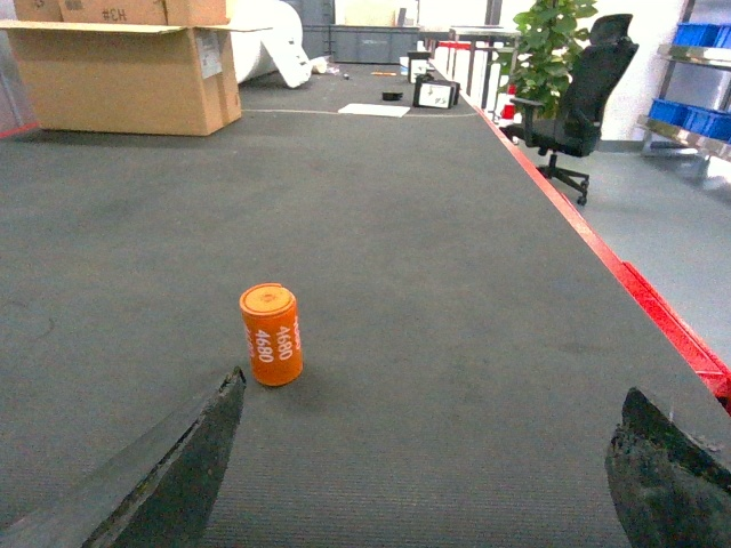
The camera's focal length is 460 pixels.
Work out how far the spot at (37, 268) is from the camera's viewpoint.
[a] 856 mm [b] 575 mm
b
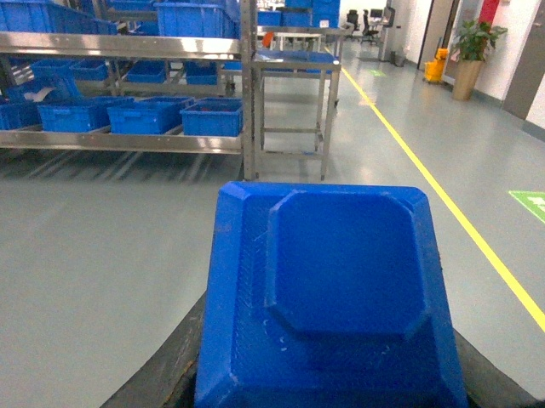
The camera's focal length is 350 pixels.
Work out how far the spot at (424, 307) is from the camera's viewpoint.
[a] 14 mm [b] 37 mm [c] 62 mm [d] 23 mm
c
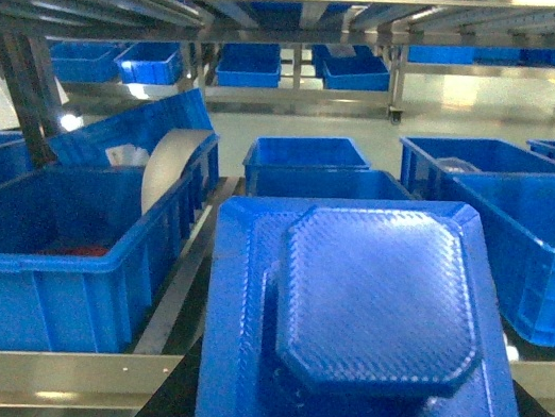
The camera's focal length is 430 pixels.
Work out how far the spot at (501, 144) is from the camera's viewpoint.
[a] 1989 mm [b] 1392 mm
b
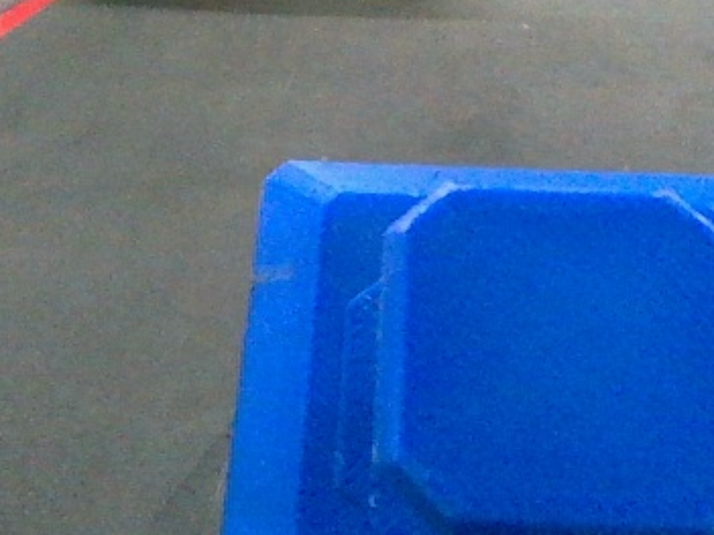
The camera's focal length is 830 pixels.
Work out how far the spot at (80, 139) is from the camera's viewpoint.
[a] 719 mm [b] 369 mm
a
